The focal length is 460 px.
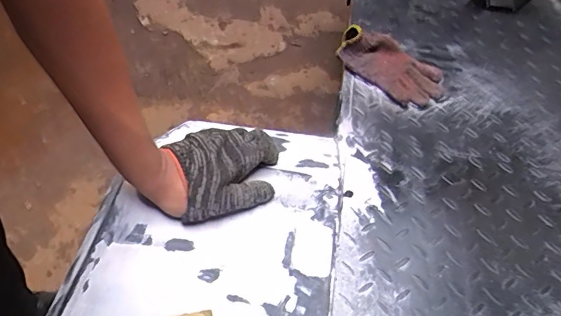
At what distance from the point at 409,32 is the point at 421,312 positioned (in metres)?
0.54

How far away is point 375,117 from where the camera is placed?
2.414 ft

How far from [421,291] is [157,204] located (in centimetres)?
32.7

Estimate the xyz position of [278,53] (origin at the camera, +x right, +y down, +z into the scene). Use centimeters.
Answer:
(-0.6, -39.2, 173.4)

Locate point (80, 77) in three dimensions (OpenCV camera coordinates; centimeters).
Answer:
(-15.7, -6.3, 36.2)

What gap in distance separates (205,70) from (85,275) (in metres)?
1.30

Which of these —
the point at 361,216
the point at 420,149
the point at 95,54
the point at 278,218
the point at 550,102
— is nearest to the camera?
the point at 95,54

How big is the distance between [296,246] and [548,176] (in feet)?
1.47

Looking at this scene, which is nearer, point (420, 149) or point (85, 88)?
point (85, 88)

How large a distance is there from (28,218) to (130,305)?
37.45 inches

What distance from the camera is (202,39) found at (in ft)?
5.67

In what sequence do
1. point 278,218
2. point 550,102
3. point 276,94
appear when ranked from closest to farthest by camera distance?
point 278,218 < point 550,102 < point 276,94

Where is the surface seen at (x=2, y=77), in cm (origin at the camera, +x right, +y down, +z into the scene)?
(-98.9, -28.6, 163.9)

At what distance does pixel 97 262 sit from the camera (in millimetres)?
434

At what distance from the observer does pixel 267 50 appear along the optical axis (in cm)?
172.5

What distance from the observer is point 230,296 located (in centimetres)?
42.0

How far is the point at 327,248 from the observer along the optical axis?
0.45 m

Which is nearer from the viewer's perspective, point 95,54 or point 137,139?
point 95,54

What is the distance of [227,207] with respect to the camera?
1.497 feet

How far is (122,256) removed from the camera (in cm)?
44.0

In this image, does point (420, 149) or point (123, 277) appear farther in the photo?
point (420, 149)

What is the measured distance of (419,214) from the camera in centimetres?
62.4

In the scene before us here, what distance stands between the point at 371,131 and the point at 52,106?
1.15 m
